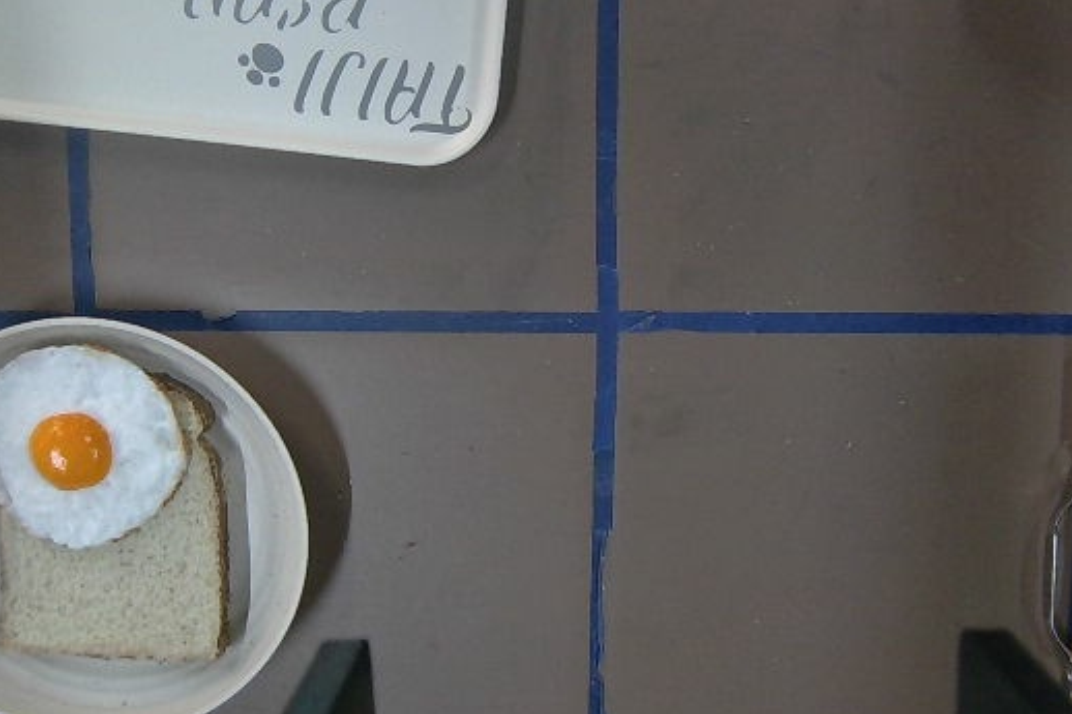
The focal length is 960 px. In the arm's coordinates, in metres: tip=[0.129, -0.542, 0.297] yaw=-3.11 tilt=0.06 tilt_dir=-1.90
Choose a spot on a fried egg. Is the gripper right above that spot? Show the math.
Fried egg: pixel (79, 441)
Spot straight below the gripper: (601, 397)
Gap right in the image ≈ -0.232 m
Gap up in the image ≈ -0.011 m
Image right, in the arm's axes = (cos(yaw), sin(yaw)) = (cos(-3.11), sin(-3.11)) = (-1.000, -0.032)
Image up, in the arm's axes = (-sin(yaw), cos(yaw)) = (0.032, -1.000)
Move = gap right · image right + gap up · image up = -0.232 · (-1.000, -0.032) + (-0.011) · (0.032, -1.000) = (0.232, 0.018) m
Target = tip + move = (0.129, -0.542) + (0.232, 0.018) = (0.361, -0.524) m
Distance to move = √(0.232² + 0.018²) = 0.233 m
Lined up (within 0.02 m)? 0.233 ≥ 0.02, so no
